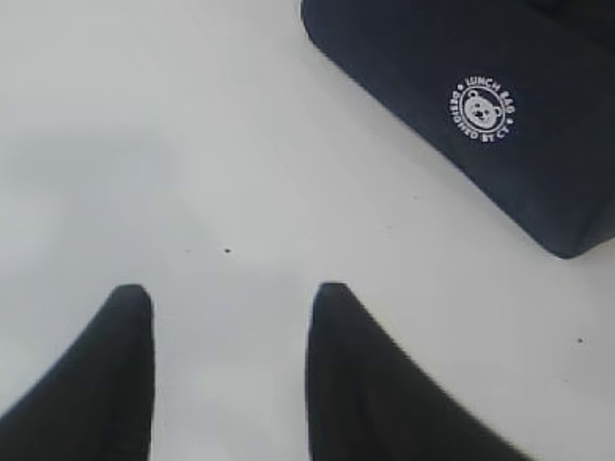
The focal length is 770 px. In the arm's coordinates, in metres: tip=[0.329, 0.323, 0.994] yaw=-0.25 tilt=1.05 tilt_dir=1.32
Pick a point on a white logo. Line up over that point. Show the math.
White logo: at (483, 107)
Where the gripper would land: below the picture
Offset right in the picture ~ 0.121 m
Offset up in the picture ~ 0.189 m
Picture right, in the arm's axes = (cos(yaw), sin(yaw)) = (cos(-0.25), sin(-0.25)) = (0.969, -0.247)
Picture up, in the arm's axes = (-sin(yaw), cos(yaw)) = (0.247, 0.969)
Move = offset right * picture right + offset up * picture up = 0.121 * (0.969, -0.247) + 0.189 * (0.247, 0.969) = (0.164, 0.153) m
Target = tip + move = (0.329, 0.323) + (0.164, 0.153) = (0.493, 0.476) m
Distance to move = sqrt(0.164**2 + 0.153**2) = 0.224 m
Lined up to begin with (within 0.02 m)? 0.224 >= 0.02, so no
